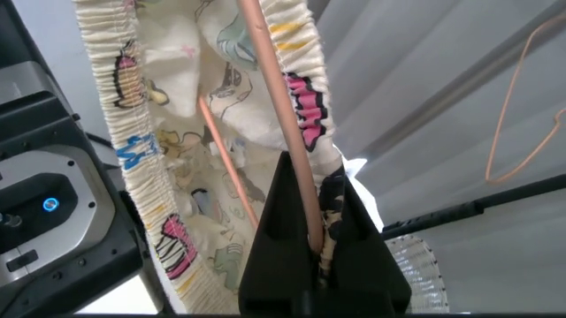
Looking at this photo, what's the depth of the surface at column 20, row 180?
Approx. 0.313 m.
What is the depth value of the surface at column 538, row 121?
Approx. 0.752 m.
Find the depth of the surface at column 363, row 70.
Approx. 1.087 m.
Which is at less depth: the surface at column 406, row 33 or the surface at column 394, row 188?
The surface at column 406, row 33.
